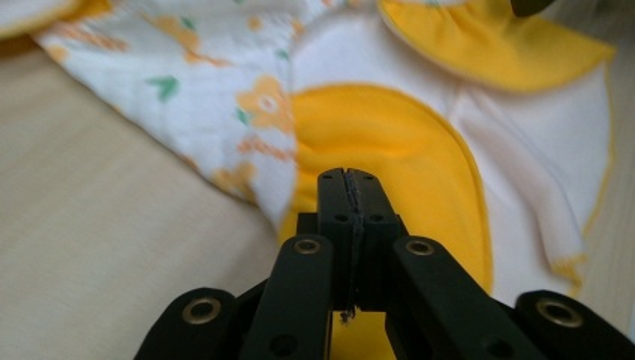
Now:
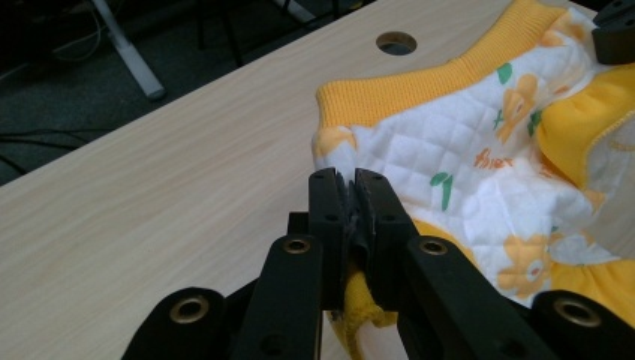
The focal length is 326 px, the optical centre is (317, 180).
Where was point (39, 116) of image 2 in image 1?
out of view
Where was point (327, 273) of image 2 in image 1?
on the gripper
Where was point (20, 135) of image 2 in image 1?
out of view
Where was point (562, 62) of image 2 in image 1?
out of view
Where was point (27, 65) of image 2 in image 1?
out of view
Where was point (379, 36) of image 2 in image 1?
out of view
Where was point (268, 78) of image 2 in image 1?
out of view
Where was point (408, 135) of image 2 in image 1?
out of view
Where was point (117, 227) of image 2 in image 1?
out of view
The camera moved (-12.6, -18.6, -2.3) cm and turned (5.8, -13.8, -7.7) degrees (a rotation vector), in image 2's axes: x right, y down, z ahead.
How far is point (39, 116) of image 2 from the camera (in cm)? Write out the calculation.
In image 1: out of view, so can't triangulate
Estimated depth ≈ 122.2 cm
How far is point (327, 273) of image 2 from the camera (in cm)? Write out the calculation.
In image 1: it moves with the camera, so can't triangulate
Estimated depth ≈ 7.9 cm
